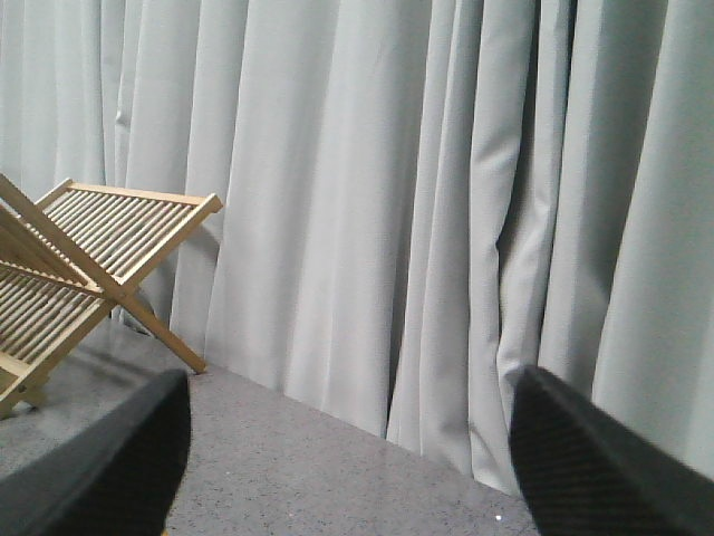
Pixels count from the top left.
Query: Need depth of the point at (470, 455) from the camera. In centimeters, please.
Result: The depth is 60.5 cm.
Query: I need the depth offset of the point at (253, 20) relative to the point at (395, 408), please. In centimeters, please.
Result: It's 12.0 cm deeper.
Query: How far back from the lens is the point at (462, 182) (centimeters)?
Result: That's 58.5 cm.
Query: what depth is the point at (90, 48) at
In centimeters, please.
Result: Depth: 110.6 cm.
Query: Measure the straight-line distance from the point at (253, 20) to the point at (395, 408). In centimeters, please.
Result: roughly 57.0 cm
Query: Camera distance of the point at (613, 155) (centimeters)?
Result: I'd say 49.7 cm.
